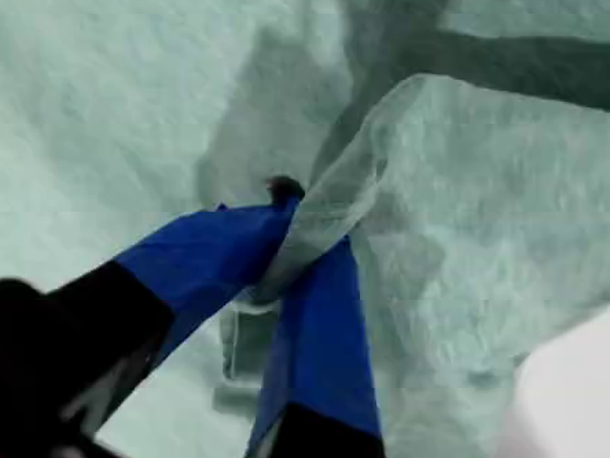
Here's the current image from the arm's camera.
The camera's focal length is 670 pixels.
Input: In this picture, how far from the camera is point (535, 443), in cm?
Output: Somewhere near 18.3 centimeters.
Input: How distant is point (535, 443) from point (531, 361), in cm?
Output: They're about 2.5 centimeters apart.
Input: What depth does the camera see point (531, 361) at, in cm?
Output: Around 17.7 centimeters.
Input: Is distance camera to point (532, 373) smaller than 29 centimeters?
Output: yes
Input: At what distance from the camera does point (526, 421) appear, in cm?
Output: Close to 18.2 centimeters.
